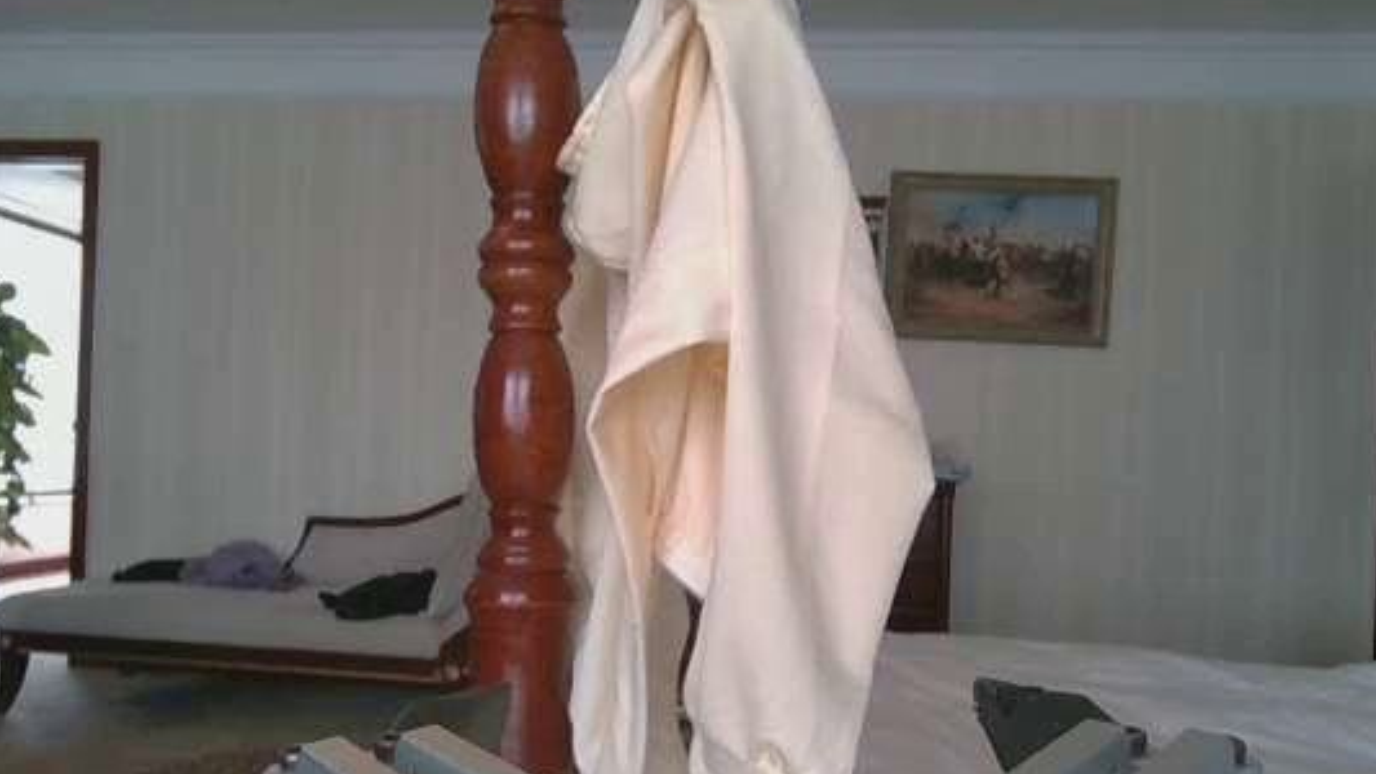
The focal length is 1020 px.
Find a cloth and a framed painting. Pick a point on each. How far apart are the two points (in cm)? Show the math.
Cloth: pixel (241, 563), depth ≈ 366.8 cm
Framed painting: pixel (1000, 259), depth ≈ 374.8 cm
Gap across the image ≈ 298.4 cm
Depth gap = 374.8 − 366.8 = 8.0 cm
Total distance = √(gap across the image² + depth gap²) = √(298.4² + 8.0²) = 298.5 cm
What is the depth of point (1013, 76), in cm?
375.3
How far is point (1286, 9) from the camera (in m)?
3.436
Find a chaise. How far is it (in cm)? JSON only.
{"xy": [189, 628], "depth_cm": 325.7}
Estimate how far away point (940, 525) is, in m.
3.286
